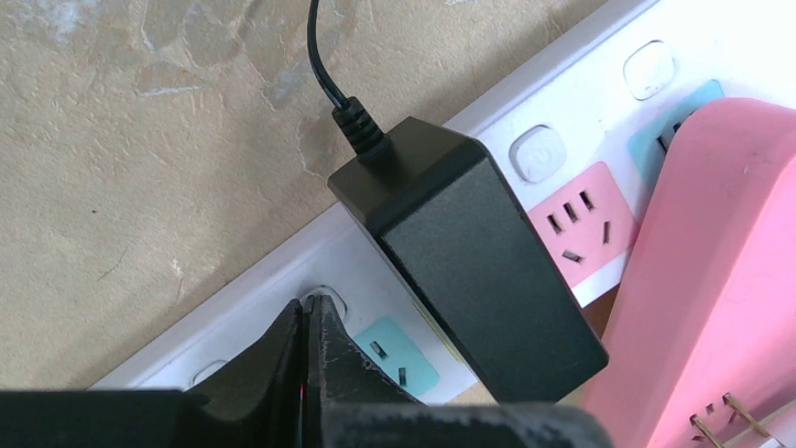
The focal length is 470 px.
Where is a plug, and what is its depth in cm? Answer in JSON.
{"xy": [427, 196], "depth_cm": 9.4}
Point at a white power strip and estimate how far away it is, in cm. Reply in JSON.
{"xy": [704, 7], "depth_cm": 13.4}
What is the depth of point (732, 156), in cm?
12.0
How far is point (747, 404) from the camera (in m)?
0.149
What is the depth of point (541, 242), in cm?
10.2
